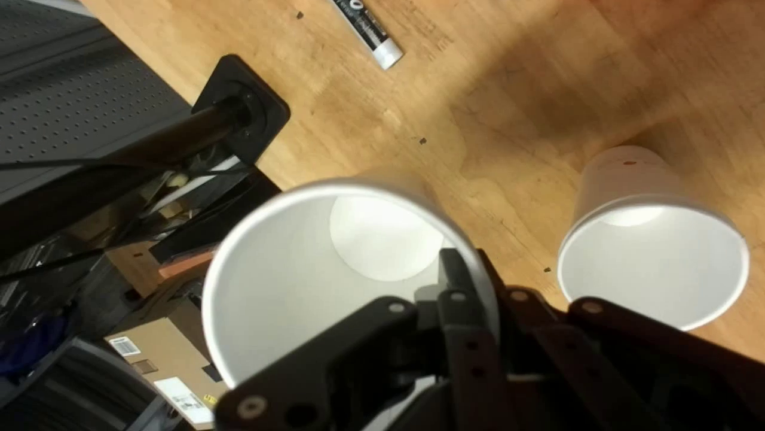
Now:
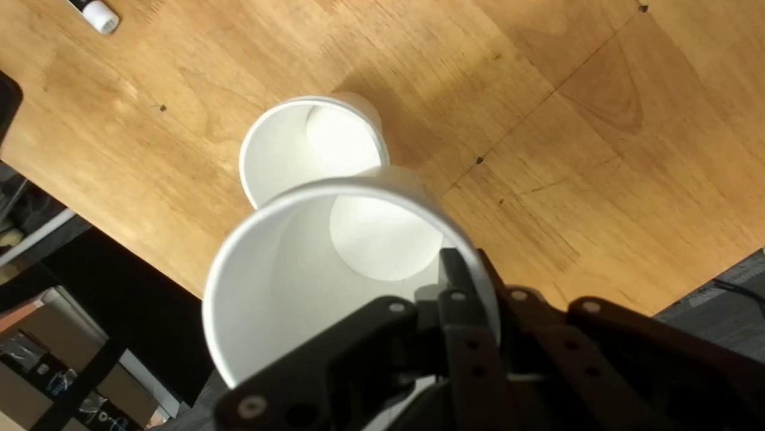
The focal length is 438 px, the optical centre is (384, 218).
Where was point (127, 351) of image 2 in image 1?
hidden
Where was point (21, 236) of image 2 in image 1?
[187, 178]
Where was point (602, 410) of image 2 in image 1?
on the gripper
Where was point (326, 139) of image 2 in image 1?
hidden
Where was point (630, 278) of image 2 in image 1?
out of view
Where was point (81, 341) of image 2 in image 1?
hidden
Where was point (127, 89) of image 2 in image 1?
[391, 120]
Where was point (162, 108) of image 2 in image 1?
[422, 140]
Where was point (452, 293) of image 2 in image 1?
on the gripper
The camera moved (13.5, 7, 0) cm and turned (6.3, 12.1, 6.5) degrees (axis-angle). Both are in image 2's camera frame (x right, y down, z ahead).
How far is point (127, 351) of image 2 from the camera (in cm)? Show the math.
Match in image 1: hidden, so can't triangulate
Depth ~ 103.2 cm
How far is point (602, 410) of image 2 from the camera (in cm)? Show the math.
Match in image 1: it moves with the camera, so can't triangulate
Depth ~ 7.6 cm
